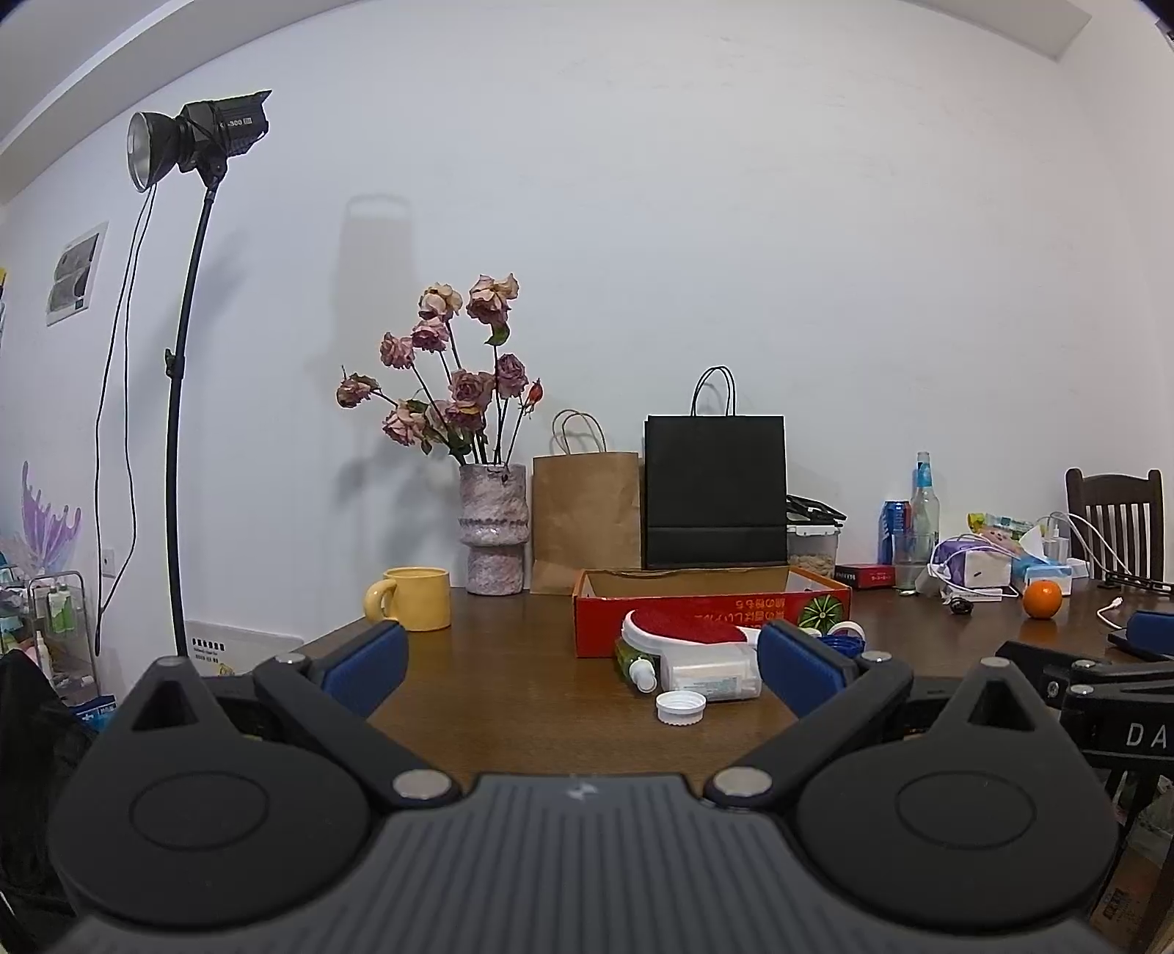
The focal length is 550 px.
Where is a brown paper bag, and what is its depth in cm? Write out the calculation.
Position in the image: (585, 521)
Opposite edges: (532, 501), (639, 502)
Size in pixels = √((639 − 532)² + (502 − 501)²) = 107 px
Real size ≈ 20.6 cm
Distance from the camera = focal length × real size ÷ size in pixels = 550 × 20.6 ÷ 107 = 105.9 cm
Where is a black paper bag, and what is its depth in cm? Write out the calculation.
Position in the image: (715, 475)
Opposite edges: (645, 468), (784, 465)
Size in pixels = √((784 − 645)² + (468 − 465)²) = 139 px
Real size ≈ 25.1 cm
Distance from the camera = focal length × real size ÷ size in pixels = 550 × 25.1 ÷ 139 = 99.3 cm
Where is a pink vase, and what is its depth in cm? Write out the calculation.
Position in the image: (495, 514)
Opposite edges: (461, 529), (529, 529)
Size in pixels = 529 − 461 = 68 px
Real size ≈ 12.4 cm
Distance from the camera = focal length × real size ÷ size in pixels = 550 × 12.4 ÷ 68 = 100.3 cm
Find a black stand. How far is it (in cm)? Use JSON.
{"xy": [210, 197], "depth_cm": 80.5}
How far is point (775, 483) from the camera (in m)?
0.931
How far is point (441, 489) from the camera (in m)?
1.101
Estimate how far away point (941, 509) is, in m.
1.002
